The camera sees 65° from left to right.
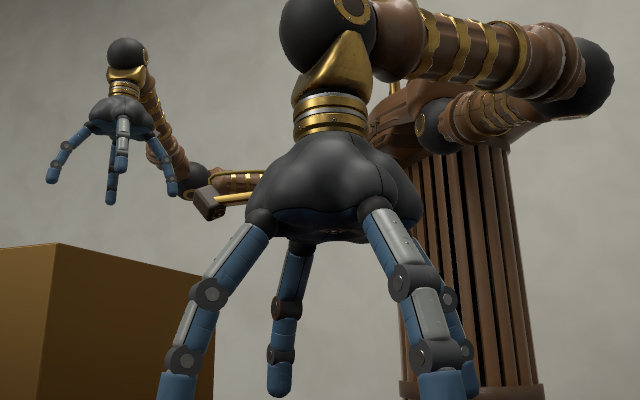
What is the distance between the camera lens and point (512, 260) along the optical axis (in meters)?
1.189

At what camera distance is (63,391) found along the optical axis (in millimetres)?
383

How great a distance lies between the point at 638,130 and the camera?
2.643 m

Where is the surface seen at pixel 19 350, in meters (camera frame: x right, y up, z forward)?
(-0.227, -0.114, 0.377)

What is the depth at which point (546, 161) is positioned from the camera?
2753 mm

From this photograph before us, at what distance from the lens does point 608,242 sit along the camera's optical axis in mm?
2549

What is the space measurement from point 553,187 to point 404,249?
8.898ft

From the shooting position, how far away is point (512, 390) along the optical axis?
107.7cm

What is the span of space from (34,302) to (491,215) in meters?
1.031

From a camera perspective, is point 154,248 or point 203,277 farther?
point 154,248

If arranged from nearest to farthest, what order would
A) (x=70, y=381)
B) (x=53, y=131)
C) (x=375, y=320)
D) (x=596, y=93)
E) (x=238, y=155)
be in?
(x=70, y=381) < (x=596, y=93) < (x=375, y=320) < (x=238, y=155) < (x=53, y=131)

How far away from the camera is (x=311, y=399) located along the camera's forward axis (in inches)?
111.13

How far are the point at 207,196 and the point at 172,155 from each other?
902 millimetres

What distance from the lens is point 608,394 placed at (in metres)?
2.377

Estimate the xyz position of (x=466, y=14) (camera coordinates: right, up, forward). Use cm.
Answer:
(92.5, 117.2, 314.8)

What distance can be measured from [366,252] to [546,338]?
1045mm

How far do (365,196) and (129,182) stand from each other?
3.647 metres

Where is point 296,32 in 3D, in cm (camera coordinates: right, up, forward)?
(-1.8, 13.2, 39.2)

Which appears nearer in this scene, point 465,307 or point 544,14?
point 465,307

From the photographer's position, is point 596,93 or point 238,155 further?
point 238,155

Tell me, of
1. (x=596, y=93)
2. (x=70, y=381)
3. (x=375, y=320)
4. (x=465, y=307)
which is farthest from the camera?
(x=375, y=320)

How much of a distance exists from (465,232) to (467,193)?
0.095 meters

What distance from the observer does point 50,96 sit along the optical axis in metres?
4.191
